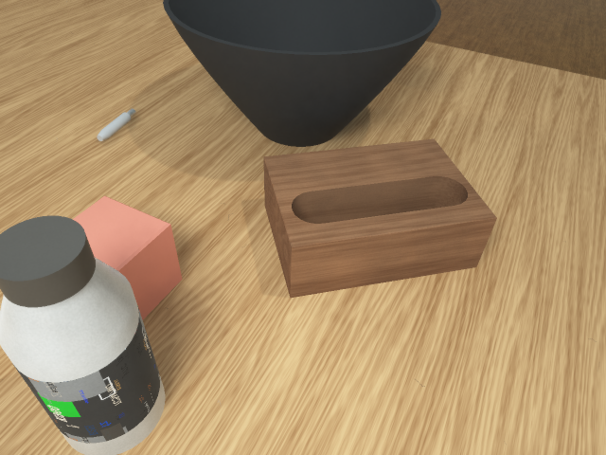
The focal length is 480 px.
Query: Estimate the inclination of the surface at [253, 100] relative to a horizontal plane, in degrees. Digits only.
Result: 58
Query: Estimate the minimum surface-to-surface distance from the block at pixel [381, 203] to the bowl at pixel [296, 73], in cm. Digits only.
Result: 3.4
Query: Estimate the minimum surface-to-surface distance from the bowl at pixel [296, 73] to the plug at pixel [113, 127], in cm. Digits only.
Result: 8.7
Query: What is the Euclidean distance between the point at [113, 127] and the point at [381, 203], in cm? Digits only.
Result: 23.8
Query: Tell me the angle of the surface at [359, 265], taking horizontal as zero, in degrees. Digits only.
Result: 90
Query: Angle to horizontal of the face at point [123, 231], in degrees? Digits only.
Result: 0
